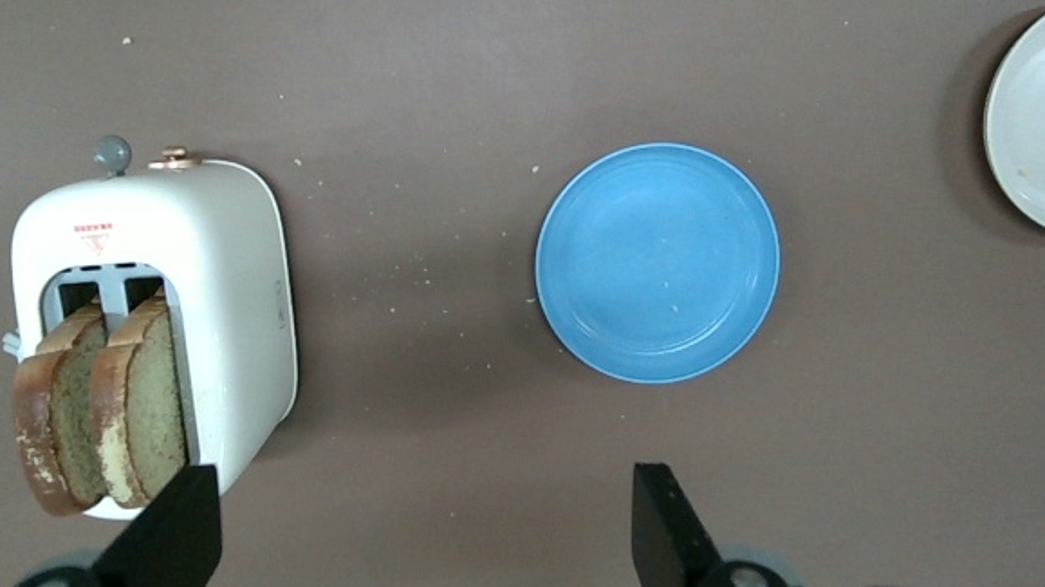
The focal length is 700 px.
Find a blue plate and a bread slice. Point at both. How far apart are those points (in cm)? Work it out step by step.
Blue plate: pixel (657, 255), depth ≈ 58.3 cm
Bread slice: pixel (53, 378), depth ≈ 38.0 cm
Gap in the image plane ≈ 38.8 cm
Depth gap = 58.3 − 38.0 = 20.3 cm
Distance = √(gap in the image plane² + depth gap²) = √(38.8² + 20.3²) = 43.8 cm
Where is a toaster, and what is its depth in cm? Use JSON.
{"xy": [188, 228], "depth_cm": 42.7}
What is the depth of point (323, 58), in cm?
56.8
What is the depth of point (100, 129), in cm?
57.6
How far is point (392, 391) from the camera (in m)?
0.605
